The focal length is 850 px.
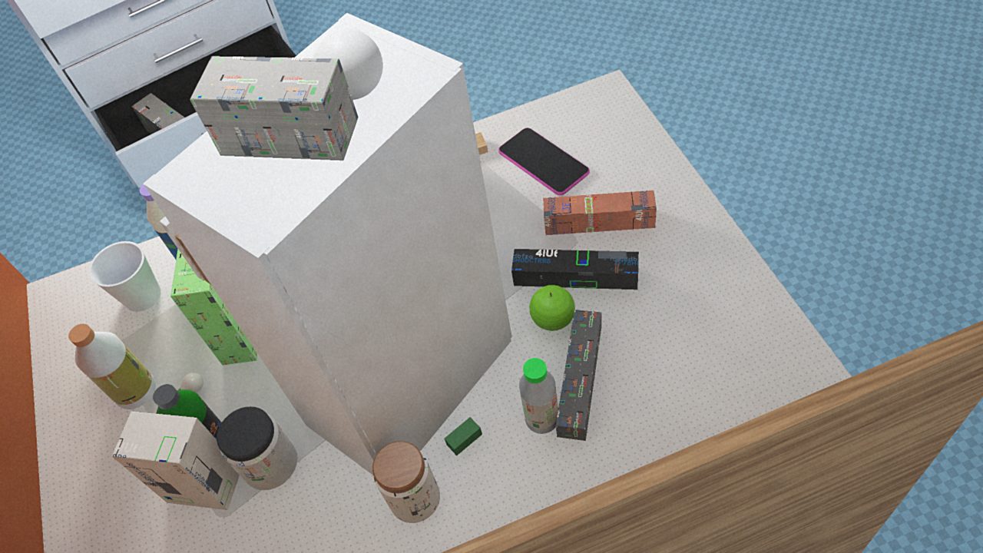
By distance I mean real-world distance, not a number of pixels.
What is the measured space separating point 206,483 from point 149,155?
1526 mm

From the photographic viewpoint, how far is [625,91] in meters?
1.535

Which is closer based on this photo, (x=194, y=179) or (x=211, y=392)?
(x=194, y=179)

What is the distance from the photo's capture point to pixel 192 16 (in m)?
2.386

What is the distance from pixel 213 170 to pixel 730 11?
2.424 m

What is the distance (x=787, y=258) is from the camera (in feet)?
7.321

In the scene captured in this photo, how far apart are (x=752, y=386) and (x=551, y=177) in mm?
485

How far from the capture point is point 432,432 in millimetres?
1176

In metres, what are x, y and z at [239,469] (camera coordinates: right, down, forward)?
(-0.330, 0.252, 1.104)

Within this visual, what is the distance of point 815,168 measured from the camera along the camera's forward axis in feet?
7.860

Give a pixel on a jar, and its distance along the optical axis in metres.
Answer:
(256, 448), 1.081 metres

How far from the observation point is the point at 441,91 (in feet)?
2.700

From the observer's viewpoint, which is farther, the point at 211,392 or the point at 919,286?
the point at 919,286

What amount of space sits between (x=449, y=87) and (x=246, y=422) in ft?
1.774

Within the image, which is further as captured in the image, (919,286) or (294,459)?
(919,286)

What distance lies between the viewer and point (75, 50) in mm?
2266

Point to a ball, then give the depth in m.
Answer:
(353, 58), 0.774 m

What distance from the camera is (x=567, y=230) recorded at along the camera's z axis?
4.438 feet

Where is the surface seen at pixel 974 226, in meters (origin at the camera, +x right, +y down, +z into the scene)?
(1.270, -0.130, 2.222)
